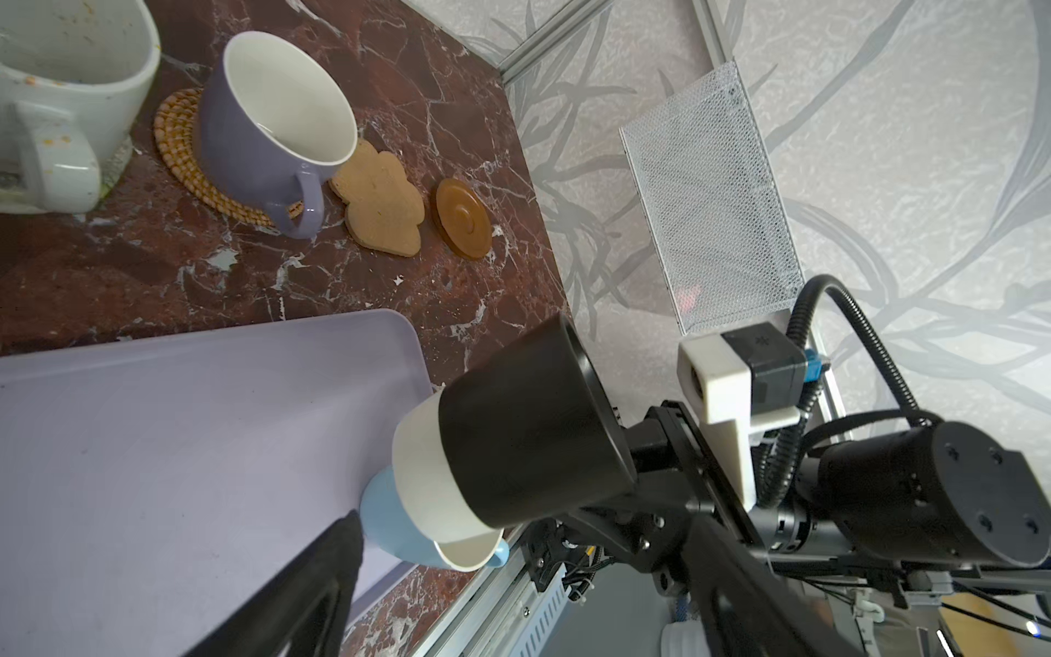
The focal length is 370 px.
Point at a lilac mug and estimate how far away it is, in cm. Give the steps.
Location: (249, 160)
Edges: (240, 202), (311, 59)
Size in pixels = sqrt((311 - 240)^2 + (202 - 59)^2) = 160 px
Physical size: about 11.4 cm
Distance = focal length * physical size / size in pixels = 370 * 11.4 / 160 = 26.4 cm
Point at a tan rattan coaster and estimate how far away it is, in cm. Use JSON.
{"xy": [173, 119], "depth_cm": 27.0}
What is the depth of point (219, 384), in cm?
25.7
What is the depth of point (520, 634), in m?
0.418
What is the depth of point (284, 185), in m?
0.269
